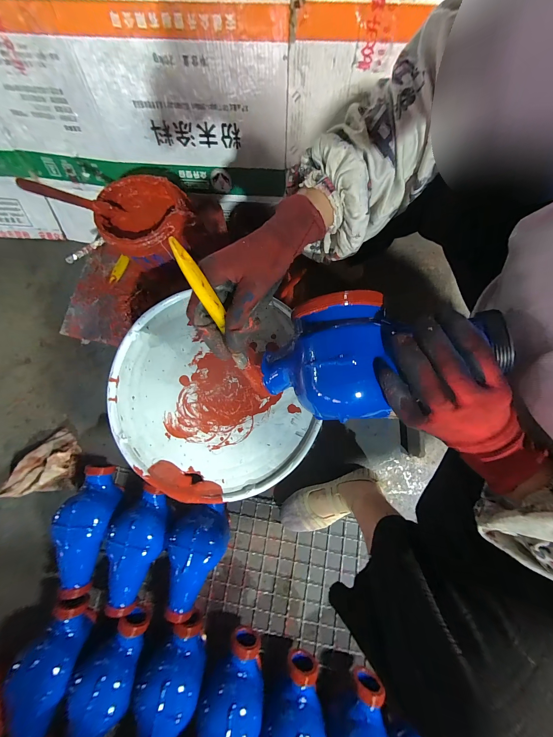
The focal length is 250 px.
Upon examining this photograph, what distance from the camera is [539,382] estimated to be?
20.7 centimetres

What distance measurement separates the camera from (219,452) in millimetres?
333

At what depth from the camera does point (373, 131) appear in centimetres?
22.0

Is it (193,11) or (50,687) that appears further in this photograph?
(50,687)

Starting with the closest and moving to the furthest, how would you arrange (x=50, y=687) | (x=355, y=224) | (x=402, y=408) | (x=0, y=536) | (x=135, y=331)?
(x=402, y=408), (x=355, y=224), (x=135, y=331), (x=50, y=687), (x=0, y=536)

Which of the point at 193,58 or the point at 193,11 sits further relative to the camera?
the point at 193,58

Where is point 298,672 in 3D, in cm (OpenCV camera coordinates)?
(4.2, 57.6, 48.1)

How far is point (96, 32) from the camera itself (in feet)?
1.358

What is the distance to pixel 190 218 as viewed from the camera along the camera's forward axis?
44.7 cm

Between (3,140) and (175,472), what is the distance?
0.850 m

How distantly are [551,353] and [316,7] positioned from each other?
0.580 meters

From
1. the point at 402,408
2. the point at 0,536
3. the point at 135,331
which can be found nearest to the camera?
the point at 402,408

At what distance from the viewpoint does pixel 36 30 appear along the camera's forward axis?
1.367 ft

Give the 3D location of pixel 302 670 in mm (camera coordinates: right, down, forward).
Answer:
(49, 576, 482)

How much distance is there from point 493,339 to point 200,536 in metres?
0.571

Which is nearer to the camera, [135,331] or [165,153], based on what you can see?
[135,331]

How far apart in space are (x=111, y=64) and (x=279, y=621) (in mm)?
1143

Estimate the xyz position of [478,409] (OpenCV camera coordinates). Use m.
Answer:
(0.161, 0.033, 0.202)

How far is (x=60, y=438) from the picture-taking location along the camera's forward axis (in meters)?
0.634

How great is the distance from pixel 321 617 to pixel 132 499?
51.1 centimetres

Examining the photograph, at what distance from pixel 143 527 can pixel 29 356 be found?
22.63 inches

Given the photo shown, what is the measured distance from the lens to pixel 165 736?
43.1cm

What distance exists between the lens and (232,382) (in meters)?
0.351
